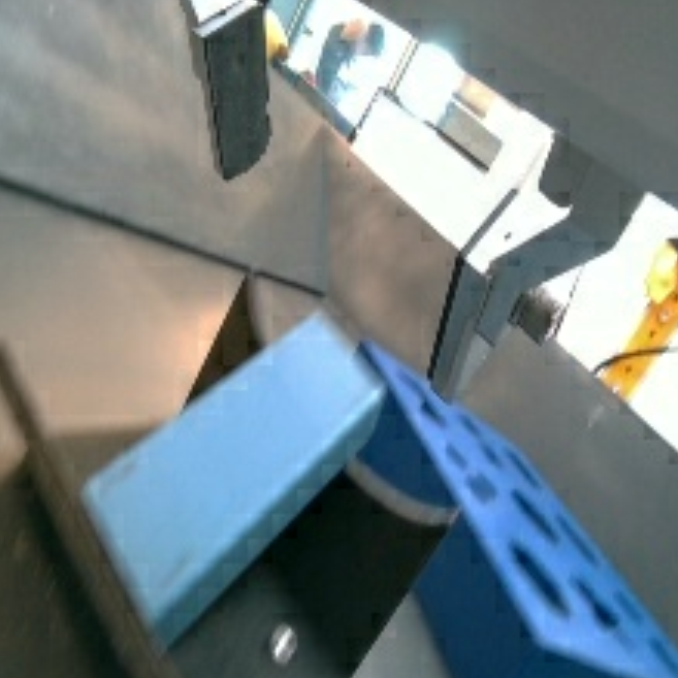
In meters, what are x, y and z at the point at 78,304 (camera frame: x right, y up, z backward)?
(-0.146, 0.014, -0.262)

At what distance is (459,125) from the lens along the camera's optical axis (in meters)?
3.318

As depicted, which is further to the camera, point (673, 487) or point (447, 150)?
point (447, 150)

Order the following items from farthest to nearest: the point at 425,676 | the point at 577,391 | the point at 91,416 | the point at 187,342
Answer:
the point at 577,391 → the point at 187,342 → the point at 425,676 → the point at 91,416

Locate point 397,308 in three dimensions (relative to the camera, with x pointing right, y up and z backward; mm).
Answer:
(77, 31, -643)

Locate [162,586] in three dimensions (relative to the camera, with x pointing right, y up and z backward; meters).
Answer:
(-0.049, -0.052, -0.131)

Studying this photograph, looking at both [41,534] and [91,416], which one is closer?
[41,534]

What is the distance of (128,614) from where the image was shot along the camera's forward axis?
112mm

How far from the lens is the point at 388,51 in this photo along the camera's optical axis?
3553 millimetres

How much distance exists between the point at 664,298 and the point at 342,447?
0.553 metres

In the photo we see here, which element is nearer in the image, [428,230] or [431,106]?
[428,230]

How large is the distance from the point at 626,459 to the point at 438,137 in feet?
7.169

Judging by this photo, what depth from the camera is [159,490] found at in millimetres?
145

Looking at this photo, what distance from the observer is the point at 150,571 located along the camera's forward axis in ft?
0.433

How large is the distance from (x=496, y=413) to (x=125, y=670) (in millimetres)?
508

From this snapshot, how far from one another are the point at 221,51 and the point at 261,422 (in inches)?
3.65

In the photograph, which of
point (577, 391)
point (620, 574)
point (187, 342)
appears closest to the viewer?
point (187, 342)

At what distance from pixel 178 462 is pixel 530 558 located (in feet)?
0.786

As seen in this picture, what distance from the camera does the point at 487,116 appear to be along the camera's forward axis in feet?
10.676

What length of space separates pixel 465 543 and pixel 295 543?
11.5 cm

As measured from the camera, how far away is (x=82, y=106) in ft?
1.139

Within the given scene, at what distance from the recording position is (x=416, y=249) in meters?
0.652

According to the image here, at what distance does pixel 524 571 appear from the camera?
0.998 ft
